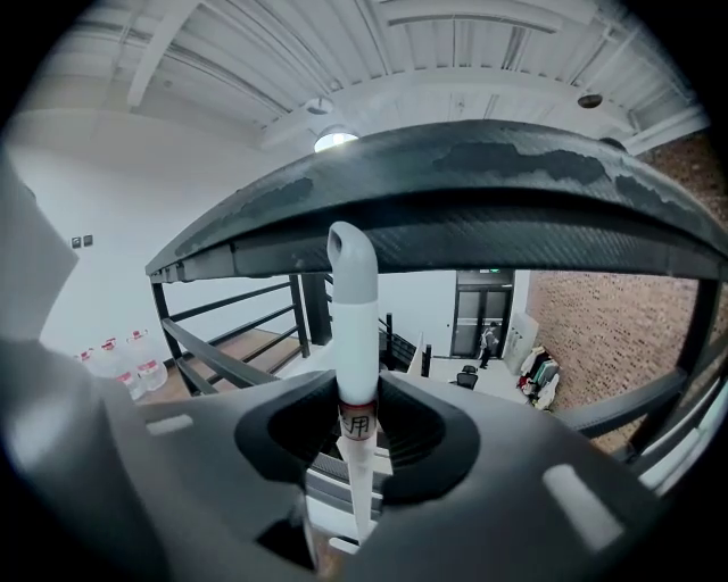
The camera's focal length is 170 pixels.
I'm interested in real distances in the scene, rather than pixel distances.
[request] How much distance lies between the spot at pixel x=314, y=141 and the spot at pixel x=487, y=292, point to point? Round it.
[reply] That's roughly 602 centimeters.
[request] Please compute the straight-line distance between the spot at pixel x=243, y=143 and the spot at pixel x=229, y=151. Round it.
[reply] The distance is about 30 centimeters.
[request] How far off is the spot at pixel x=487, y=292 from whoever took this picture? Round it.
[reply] 476 centimeters, roughly.
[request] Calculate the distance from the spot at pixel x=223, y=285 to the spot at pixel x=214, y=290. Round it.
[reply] Close to 13 centimeters.
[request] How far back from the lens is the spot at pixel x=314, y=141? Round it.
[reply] It's roughly 244 centimeters from the lens.
